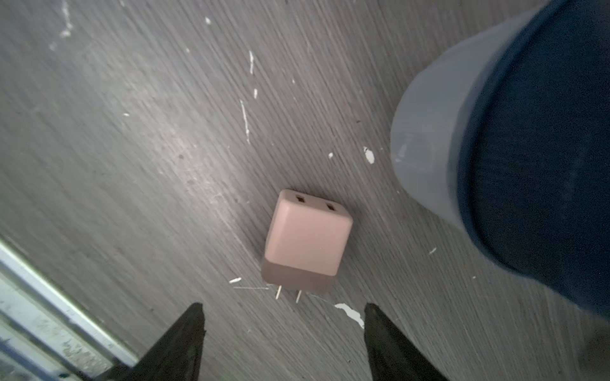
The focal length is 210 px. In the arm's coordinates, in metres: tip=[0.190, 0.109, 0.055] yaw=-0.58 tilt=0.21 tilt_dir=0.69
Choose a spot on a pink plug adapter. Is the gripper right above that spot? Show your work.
Pink plug adapter: at (308, 238)
Spot straight below the gripper: (292, 282)
Gap right in the image ≈ 0.009 m
Gap up in the image ≈ 0.024 m
Image right, in the arm's axes = (cos(yaw), sin(yaw)) = (cos(-0.58), sin(-0.58)) = (0.836, -0.548)
Image up, in the arm's axes = (-sin(yaw), cos(yaw)) = (0.548, 0.836)
Move = gap right × image right + gap up × image up = 0.009 × (0.836, -0.548) + 0.024 × (0.548, 0.836) = (0.021, 0.015) m
Goal = tip + move = (0.190, 0.109) + (0.021, 0.015) = (0.211, 0.124) m
Length of the move = √(0.021² + 0.015²) = 0.026 m
Lined up (within 0.02 m)? 0.026 ≥ 0.02, so no
